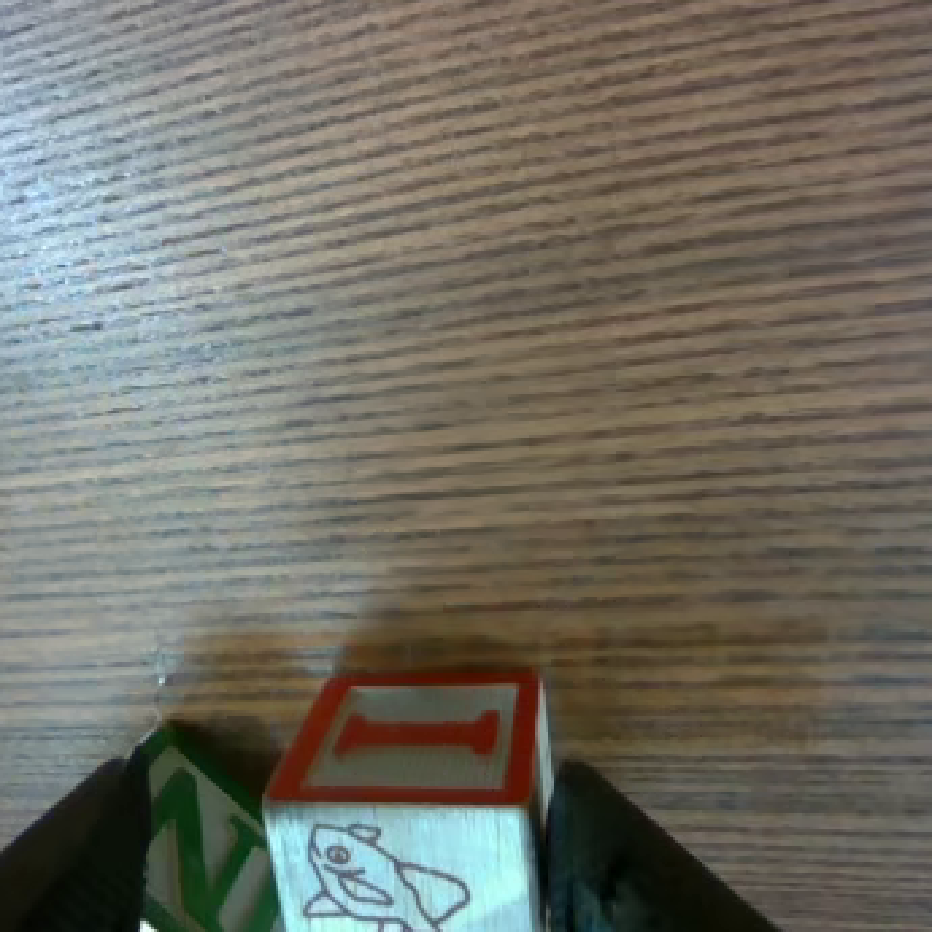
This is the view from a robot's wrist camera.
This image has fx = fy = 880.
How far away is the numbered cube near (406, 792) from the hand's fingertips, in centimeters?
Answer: 0.7 centimeters.
